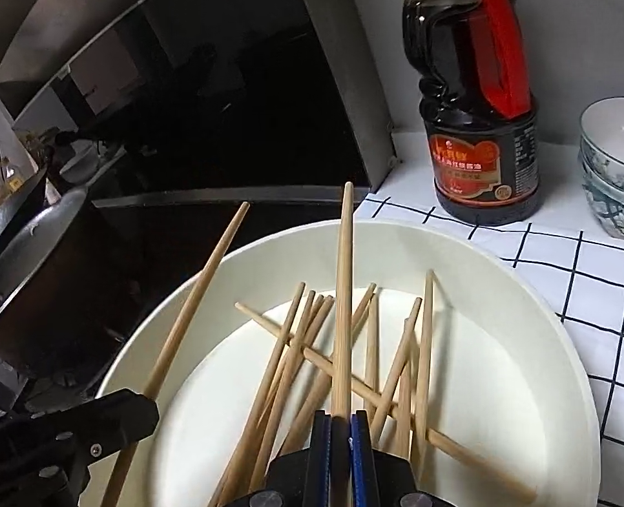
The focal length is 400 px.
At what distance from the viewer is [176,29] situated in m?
0.368

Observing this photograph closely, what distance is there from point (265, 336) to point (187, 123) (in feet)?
1.073

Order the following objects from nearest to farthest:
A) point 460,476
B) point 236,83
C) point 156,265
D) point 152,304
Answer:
point 460,476
point 152,304
point 236,83
point 156,265

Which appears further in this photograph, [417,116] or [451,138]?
[417,116]

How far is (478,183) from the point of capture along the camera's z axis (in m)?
0.301

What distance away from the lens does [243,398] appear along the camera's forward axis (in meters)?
0.255

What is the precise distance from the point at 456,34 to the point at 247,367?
283 mm

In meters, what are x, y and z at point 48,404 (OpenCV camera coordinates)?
(-0.263, 0.131, 0.307)

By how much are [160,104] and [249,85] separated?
163mm

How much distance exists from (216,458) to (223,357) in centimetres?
8.1

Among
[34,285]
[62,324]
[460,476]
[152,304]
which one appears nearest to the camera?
[460,476]

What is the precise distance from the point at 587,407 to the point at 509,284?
78mm

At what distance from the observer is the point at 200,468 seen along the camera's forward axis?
225 mm

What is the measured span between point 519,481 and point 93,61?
25.86 inches

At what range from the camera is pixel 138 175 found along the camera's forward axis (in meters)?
0.641

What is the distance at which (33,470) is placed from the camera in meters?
0.087

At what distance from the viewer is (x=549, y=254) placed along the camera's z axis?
26.8cm

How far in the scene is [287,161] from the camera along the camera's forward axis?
0.447 metres

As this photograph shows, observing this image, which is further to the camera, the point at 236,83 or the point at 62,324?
the point at 236,83

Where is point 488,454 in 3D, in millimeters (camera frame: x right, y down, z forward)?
(92, 101, 172)

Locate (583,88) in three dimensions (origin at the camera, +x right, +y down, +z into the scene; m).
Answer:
(0.241, -0.169, 0.282)

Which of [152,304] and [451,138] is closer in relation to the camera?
[451,138]

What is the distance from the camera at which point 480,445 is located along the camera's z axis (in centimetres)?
17.8
